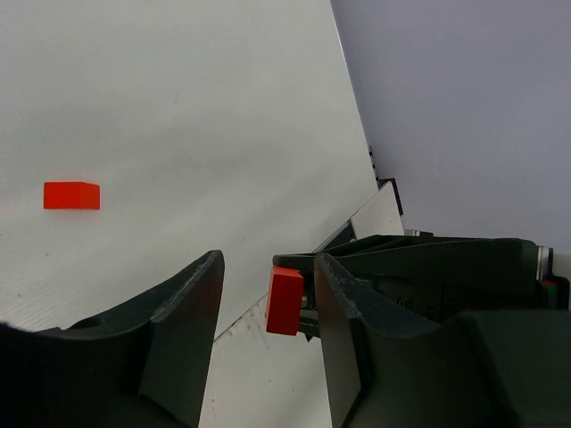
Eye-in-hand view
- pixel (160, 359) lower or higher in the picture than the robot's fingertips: lower
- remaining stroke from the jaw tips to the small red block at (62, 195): 13.3cm
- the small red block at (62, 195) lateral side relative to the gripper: left
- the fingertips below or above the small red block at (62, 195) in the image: below
